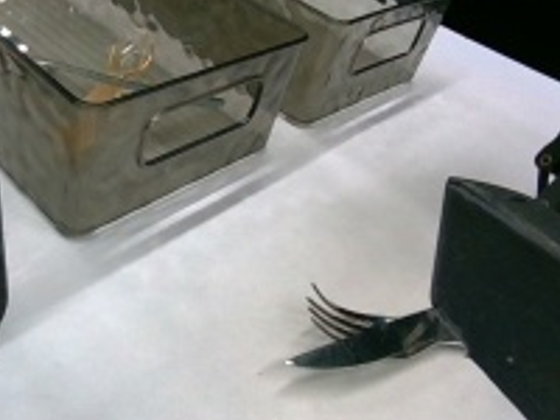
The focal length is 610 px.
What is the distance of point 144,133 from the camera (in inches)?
10.34

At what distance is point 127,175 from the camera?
27.3cm

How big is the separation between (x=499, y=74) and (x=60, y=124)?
426mm

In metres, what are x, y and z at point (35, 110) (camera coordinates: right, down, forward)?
(-0.105, -0.043, 0.247)

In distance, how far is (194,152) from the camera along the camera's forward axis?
308mm

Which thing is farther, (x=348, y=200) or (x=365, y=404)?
(x=348, y=200)

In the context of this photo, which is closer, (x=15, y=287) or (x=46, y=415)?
(x=46, y=415)

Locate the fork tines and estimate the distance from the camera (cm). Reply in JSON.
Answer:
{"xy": [343, 320], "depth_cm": 28.8}

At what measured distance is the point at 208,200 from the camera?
1.063 feet

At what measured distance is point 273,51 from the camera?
0.304 metres

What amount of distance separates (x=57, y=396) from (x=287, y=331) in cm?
10.3

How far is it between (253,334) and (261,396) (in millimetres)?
29

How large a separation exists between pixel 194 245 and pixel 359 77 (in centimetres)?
18.7

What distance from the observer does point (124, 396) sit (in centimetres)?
22.7

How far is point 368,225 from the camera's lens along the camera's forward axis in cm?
34.8

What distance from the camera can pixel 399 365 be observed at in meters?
0.281

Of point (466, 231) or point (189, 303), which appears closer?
point (466, 231)

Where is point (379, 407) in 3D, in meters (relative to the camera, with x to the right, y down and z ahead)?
(0.038, 0.079, 0.261)
